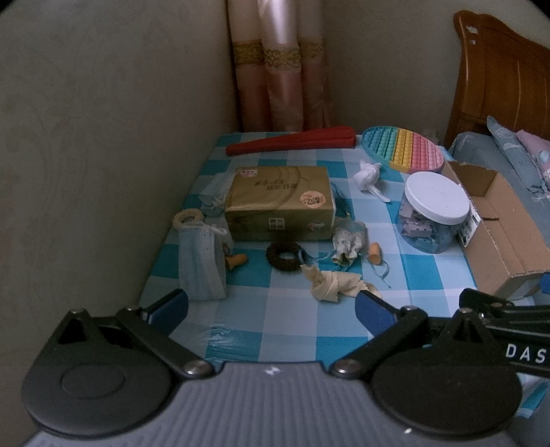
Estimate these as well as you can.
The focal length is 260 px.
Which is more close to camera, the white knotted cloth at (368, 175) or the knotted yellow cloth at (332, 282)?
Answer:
The knotted yellow cloth is in front.
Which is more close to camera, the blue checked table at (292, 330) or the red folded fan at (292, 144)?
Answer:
The blue checked table is in front.
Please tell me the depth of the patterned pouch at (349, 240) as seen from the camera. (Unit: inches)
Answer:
Its depth is about 12.3 in.
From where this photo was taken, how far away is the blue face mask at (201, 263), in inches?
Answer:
Roughly 10.7 in.
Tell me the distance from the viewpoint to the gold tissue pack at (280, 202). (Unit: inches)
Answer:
Depth: 12.2 in.
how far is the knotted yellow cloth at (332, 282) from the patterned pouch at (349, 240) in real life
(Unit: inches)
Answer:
Roughly 2.6 in in a straight line.
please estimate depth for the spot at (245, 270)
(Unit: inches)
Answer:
Depth: 12.6 in.
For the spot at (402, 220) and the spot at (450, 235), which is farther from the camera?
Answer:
The spot at (402, 220) lies farther out.
